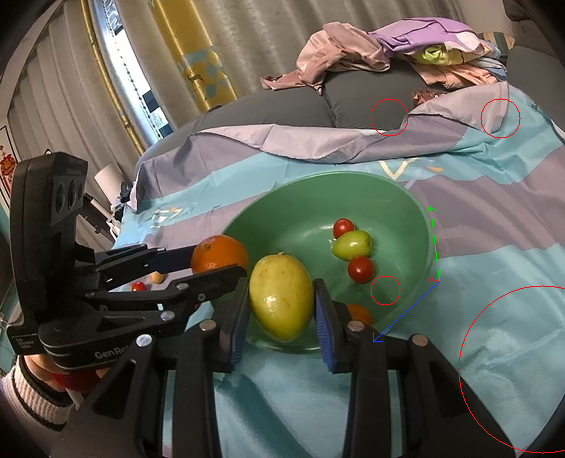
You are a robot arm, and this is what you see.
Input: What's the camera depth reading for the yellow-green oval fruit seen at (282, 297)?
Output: 94 mm
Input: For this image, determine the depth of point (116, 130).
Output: 946 mm
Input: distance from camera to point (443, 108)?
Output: 314 mm
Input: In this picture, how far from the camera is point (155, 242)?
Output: 414 mm
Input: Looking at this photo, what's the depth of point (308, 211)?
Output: 277 mm
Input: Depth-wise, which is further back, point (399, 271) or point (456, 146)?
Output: point (456, 146)
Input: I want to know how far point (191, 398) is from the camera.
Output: 42 mm
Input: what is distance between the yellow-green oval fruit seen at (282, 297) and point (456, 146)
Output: 446 mm
